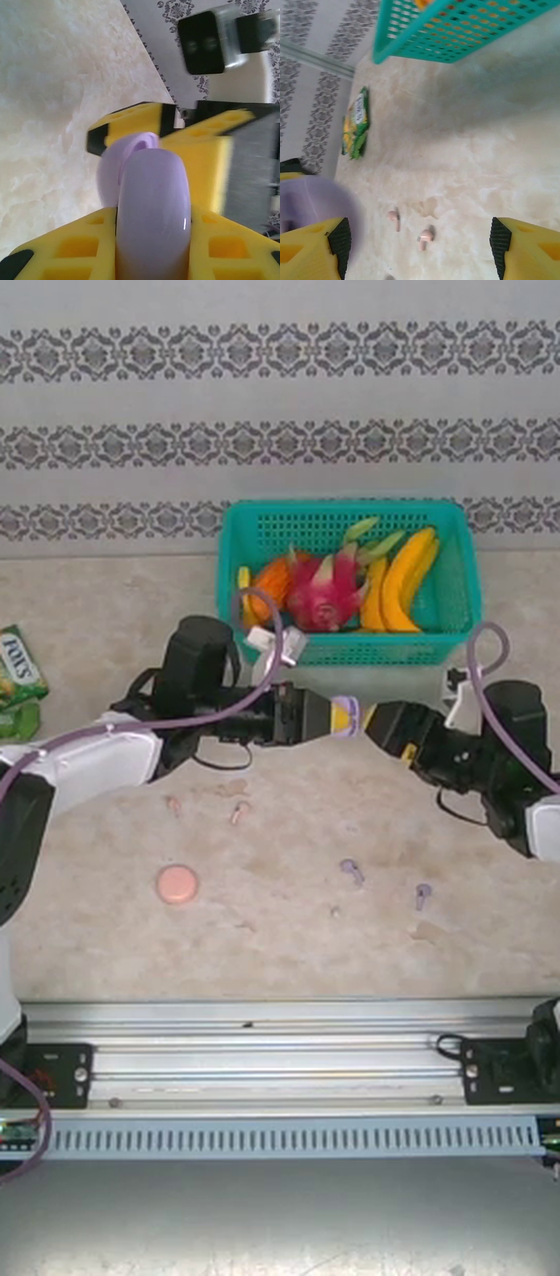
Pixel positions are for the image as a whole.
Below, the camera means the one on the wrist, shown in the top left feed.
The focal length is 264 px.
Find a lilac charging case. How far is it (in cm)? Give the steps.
Location: (152, 211)
Edges: (117, 213), (190, 205)
Span in the image = √((190 − 117)² + (213 − 205)²) = 73 px
Real span ≈ 1.9 cm
Distance = focal length × real span ÷ span in the image = 264 × 1.9 ÷ 73 = 6.9 cm
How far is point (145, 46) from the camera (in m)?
0.621
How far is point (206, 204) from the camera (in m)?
0.107
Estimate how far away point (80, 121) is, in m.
0.317
